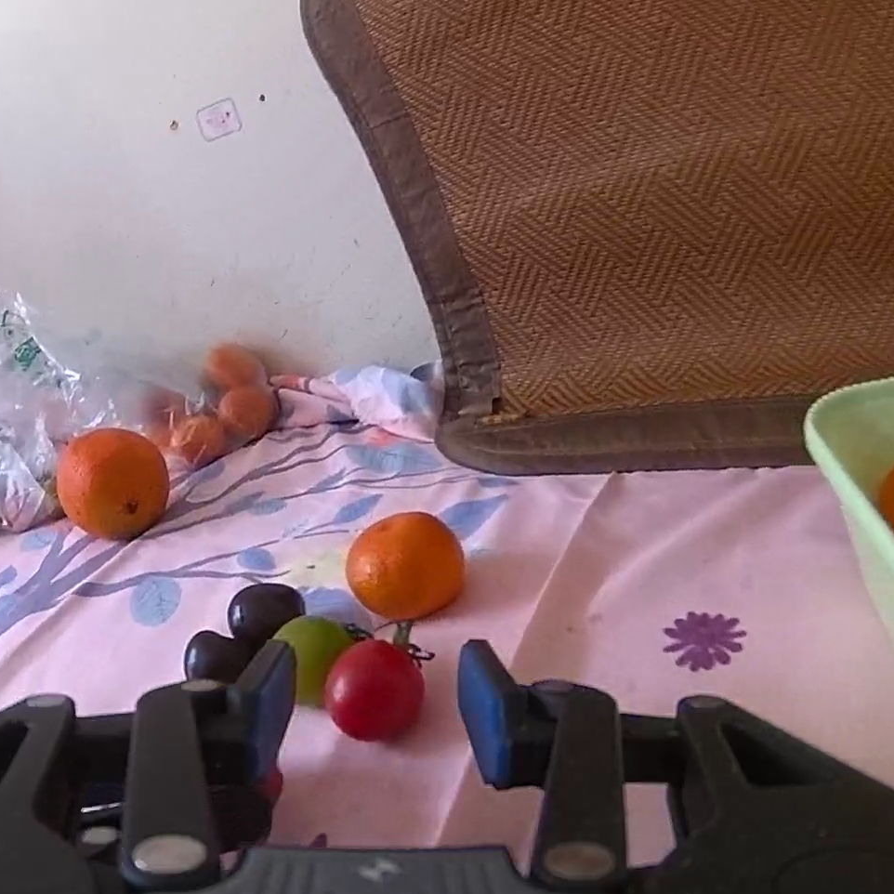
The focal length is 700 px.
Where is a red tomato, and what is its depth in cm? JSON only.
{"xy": [376, 686], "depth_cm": 18.8}
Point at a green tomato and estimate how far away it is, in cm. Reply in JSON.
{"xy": [320, 640], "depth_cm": 21.0}
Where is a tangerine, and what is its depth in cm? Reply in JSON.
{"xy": [112, 472], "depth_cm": 36.2}
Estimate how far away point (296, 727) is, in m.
0.211
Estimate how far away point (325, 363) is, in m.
0.485
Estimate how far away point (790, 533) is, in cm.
21.5
